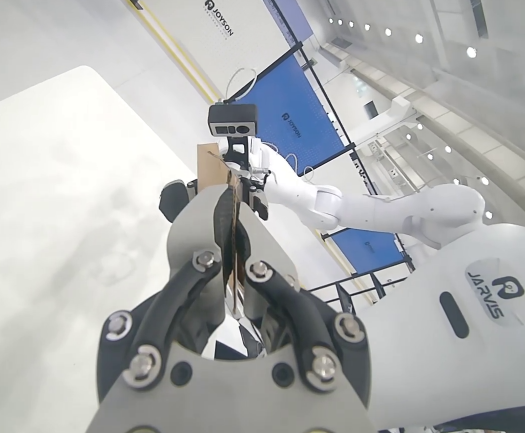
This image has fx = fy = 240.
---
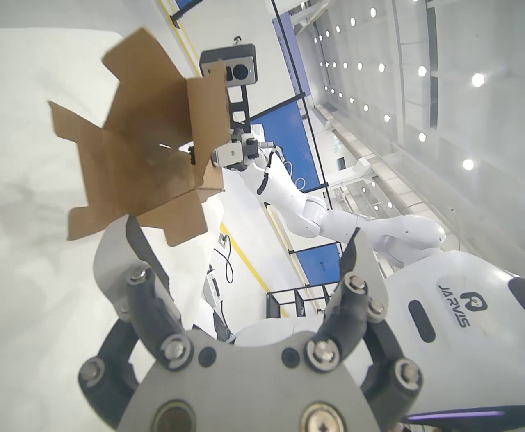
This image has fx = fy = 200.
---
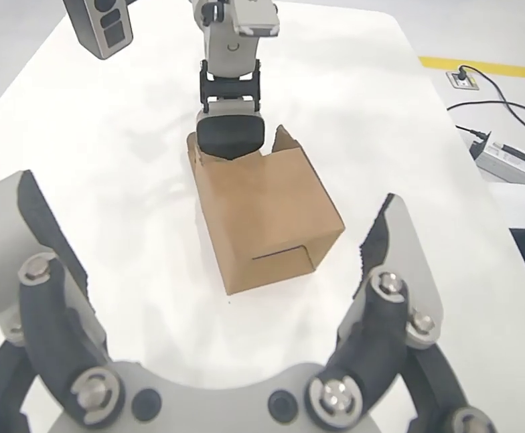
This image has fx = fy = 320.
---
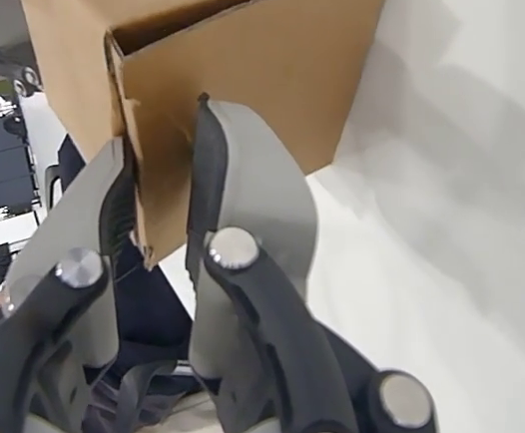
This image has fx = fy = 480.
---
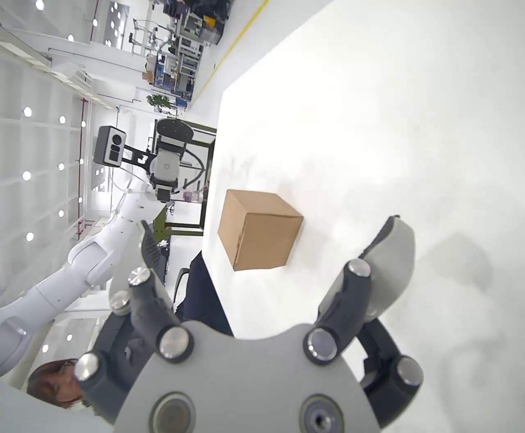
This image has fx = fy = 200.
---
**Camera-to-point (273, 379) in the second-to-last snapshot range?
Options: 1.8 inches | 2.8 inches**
2.8 inches

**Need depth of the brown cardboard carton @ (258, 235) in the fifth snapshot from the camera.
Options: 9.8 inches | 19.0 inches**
9.8 inches

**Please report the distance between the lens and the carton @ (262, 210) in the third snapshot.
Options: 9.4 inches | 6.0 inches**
9.4 inches

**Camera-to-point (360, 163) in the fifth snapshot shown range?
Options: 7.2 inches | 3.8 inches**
7.2 inches

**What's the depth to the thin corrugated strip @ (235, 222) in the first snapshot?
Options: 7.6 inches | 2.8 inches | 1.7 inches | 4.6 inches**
4.6 inches

